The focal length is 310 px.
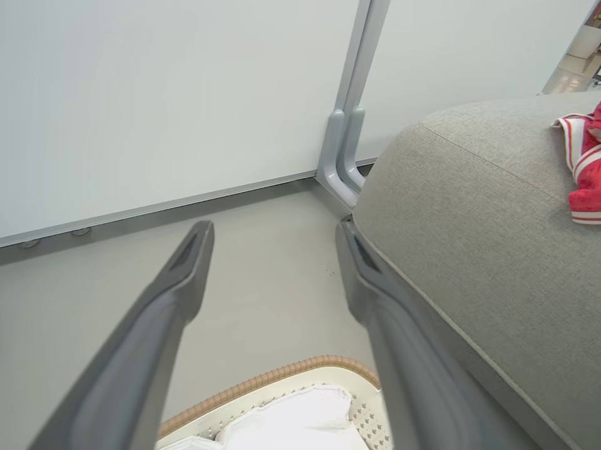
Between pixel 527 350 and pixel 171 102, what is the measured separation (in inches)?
23.90

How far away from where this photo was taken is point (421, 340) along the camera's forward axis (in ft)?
0.23

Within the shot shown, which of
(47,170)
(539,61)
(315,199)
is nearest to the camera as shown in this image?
(47,170)

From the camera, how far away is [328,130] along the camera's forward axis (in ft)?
2.36

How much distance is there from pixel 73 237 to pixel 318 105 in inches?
23.22

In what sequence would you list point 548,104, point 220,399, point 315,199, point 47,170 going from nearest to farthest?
point 220,399, point 47,170, point 548,104, point 315,199

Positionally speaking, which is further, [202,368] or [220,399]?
[202,368]

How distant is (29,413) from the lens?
1.189 feet

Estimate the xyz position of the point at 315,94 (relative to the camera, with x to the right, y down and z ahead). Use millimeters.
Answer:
(33, -278, 644)

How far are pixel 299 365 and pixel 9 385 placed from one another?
1.358ft

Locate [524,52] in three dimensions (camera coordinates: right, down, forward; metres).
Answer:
(0.705, -0.545, 0.988)

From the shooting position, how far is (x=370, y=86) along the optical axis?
0.72 metres

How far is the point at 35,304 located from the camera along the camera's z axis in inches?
18.33

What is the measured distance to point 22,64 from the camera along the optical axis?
33.7 cm

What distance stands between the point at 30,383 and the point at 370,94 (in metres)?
0.85

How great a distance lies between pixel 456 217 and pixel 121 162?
529mm

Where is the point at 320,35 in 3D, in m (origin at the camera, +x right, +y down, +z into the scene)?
(0.039, -0.355, 0.562)

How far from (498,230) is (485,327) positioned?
5.25 inches

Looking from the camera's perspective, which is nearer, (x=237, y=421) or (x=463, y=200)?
(x=237, y=421)

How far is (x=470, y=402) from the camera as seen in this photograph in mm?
59

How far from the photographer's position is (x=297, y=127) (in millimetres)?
670

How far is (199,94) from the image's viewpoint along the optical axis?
499 millimetres

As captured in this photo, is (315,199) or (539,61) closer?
(315,199)
